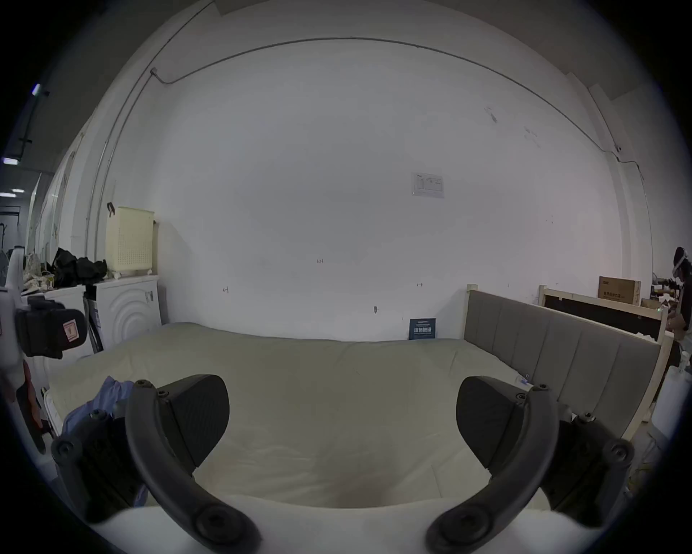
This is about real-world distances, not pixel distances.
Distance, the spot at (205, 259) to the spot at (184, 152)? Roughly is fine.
974 millimetres.

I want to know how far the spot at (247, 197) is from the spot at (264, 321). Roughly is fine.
810 millimetres.

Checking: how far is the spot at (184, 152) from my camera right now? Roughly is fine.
1125 millimetres.

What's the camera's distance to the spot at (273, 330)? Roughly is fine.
1221 millimetres.

